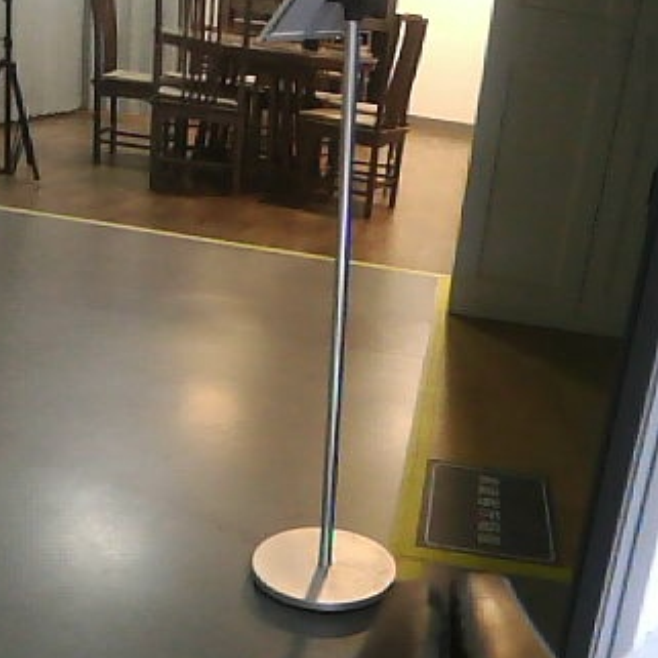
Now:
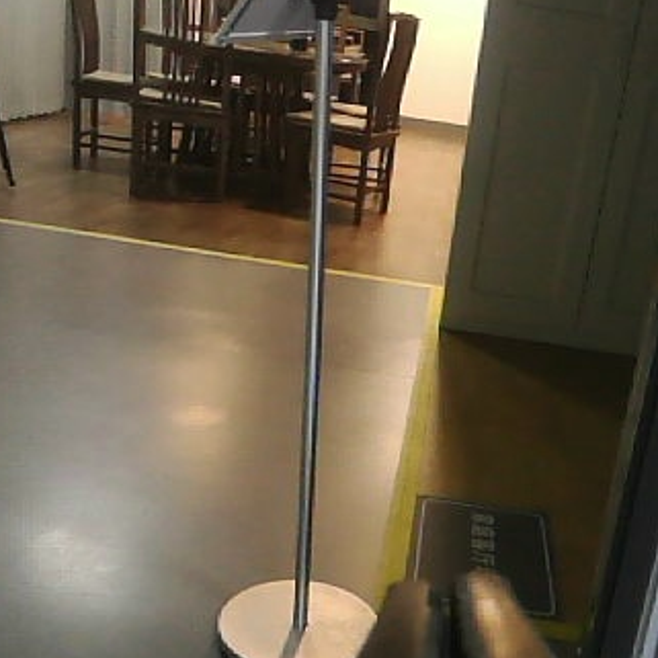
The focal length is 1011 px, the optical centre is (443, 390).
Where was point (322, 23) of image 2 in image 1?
[351, 24]
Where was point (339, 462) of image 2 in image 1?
[354, 430]
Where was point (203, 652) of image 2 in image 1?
[238, 587]
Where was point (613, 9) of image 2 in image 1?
[612, 10]
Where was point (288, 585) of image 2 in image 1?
[313, 531]
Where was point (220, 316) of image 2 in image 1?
[239, 301]
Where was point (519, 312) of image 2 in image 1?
[522, 299]
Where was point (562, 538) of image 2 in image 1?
[561, 497]
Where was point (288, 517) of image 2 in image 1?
[309, 476]
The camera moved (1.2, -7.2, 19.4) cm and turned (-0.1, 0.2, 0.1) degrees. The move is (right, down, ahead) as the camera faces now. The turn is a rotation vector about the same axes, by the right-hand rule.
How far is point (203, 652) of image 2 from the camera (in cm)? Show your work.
Same point in image 1: (238, 587)
Lens distortion: small
With the camera's turn undone = (238, 587) rotated by (0.1, -0.2, -0.1) degrees = (235, 586)
Parallax in y = 586 - 652 = -66 px
Pixels from centre = 586 - 390 = 196 px
Depth = (focal length · move down - pixels from centre · move ahead) / parallax = (1011 · (-7.2) - 196 · 19.4) / (-66) = (-7279.2 - 3802.4) / (-66) = -11081.6 / (-66) = 167.9 cm
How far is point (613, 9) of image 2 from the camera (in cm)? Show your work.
Same point in image 1: (612, 10)
Lens distortion: small
With the camera's turn undone = (612, 10) rotated by (0.1, -0.2, -0.1) degrees = (608, 8)
Parallax in x = 608 - 613 = -5 px, too small to triangulate
Depth ≈ 336.8 cm
